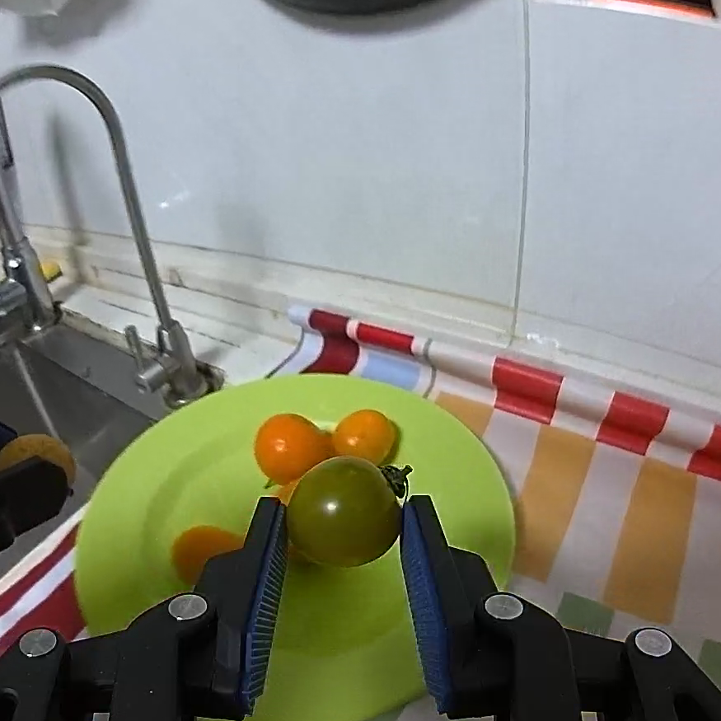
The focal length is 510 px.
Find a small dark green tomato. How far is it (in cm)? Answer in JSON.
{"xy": [343, 512], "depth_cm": 11.0}
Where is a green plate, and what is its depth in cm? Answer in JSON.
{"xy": [343, 664], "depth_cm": 18.3}
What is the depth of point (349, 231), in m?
0.336
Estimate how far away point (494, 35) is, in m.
0.210
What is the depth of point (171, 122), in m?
0.367
